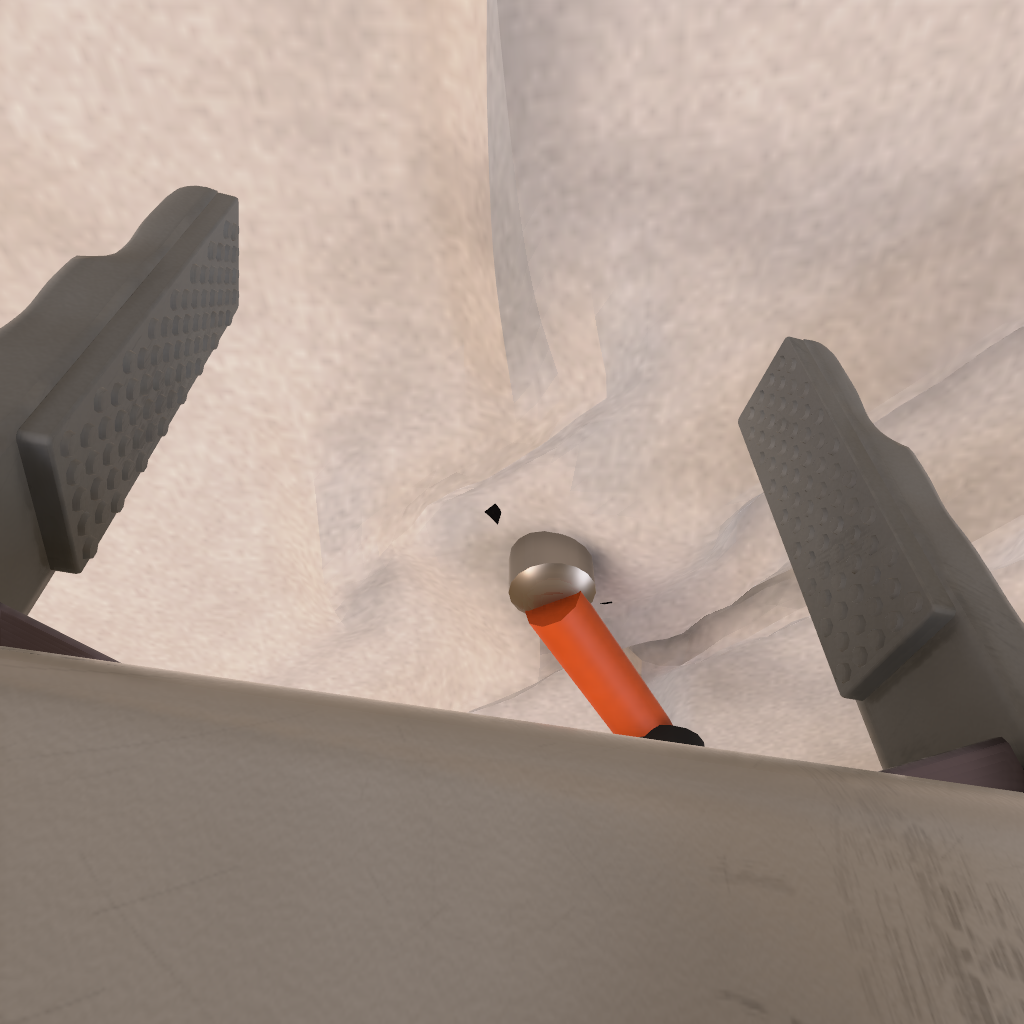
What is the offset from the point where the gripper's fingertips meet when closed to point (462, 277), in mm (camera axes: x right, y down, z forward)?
(-13, -21, 37)

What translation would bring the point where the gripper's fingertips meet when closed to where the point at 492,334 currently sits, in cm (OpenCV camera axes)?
(-0.6, -0.8, 4.1)

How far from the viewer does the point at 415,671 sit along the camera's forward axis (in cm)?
29.9

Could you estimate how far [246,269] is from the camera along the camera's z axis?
0.18 meters

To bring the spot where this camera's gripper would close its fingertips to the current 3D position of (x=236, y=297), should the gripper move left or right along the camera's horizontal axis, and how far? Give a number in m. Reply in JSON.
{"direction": "left", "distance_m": 0.052}

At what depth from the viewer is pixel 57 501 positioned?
0.08 metres

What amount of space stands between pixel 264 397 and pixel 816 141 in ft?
0.51

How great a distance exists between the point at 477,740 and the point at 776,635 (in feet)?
0.85

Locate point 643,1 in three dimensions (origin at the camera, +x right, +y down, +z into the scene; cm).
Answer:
(2.6, -10.1, 14.3)

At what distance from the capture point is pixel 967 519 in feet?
0.72

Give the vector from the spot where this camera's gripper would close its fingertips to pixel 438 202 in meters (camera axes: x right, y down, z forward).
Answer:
(-0.018, -0.035, 0.027)

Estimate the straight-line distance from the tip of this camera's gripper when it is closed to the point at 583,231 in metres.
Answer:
0.05

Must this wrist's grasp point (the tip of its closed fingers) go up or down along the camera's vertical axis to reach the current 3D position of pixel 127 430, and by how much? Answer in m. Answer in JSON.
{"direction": "down", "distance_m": 0.026}

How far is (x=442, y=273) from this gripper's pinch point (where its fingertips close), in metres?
0.05

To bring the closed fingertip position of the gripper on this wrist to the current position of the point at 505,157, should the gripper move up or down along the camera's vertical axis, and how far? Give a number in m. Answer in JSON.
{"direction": "up", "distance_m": 0.040}

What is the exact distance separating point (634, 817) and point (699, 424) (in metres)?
0.18

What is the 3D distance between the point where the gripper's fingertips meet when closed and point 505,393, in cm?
5.6

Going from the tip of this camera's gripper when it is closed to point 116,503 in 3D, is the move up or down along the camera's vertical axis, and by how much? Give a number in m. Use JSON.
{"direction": "down", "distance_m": 0.036}

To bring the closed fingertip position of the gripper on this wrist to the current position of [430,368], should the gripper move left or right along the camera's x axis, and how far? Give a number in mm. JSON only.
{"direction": "left", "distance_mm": 23}

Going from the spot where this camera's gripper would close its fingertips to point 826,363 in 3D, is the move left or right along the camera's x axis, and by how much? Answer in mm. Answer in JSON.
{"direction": "right", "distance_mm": 59}
